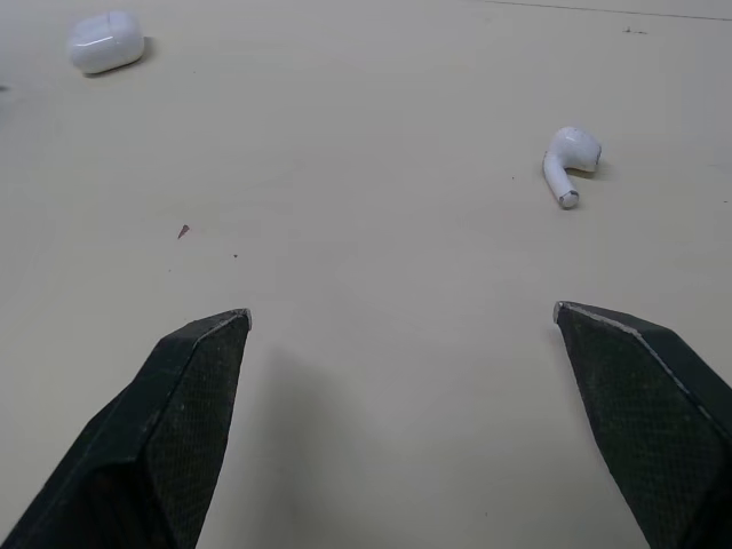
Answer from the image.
What is the distance between the camera and point (395, 421)?
Answer:
101 mm
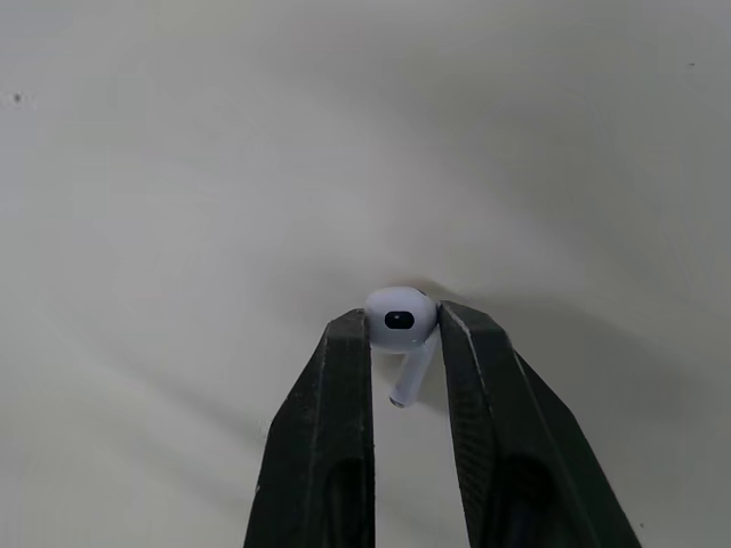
What is the distance between the camera and point (404, 402)?
Answer:
107 mm
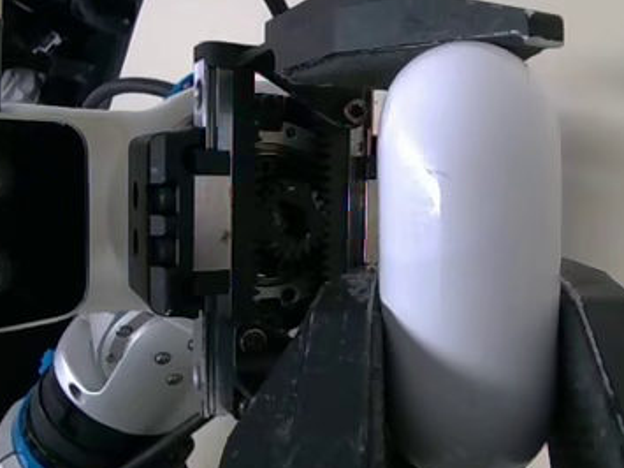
What is the distance between the camera and point (405, 14)?
Answer:
91 mm
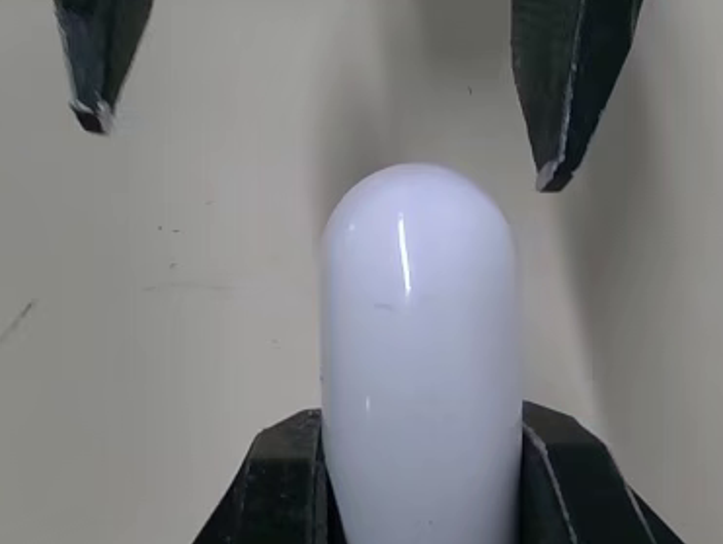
What is the distance between the camera and point (303, 71)?
Answer:
226 mm
